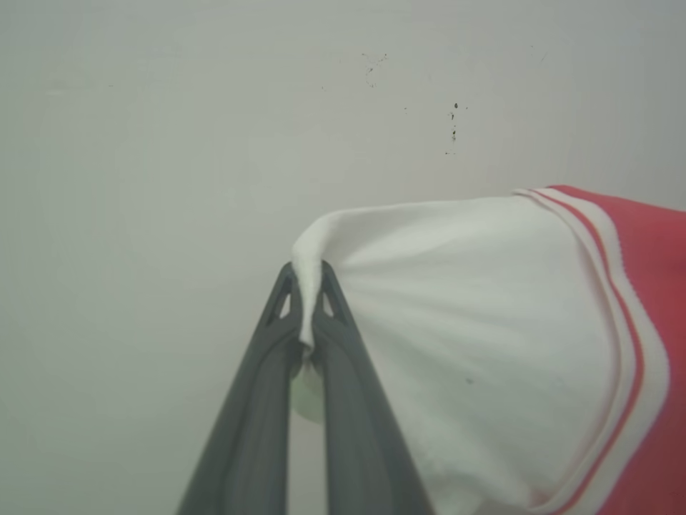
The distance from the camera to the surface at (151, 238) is 14 inches.
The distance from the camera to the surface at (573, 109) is 16 inches.
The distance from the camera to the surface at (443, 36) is 15 inches.
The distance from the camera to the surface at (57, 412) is 15 inches.
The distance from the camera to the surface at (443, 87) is 15 inches.
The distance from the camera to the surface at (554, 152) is 16 inches.
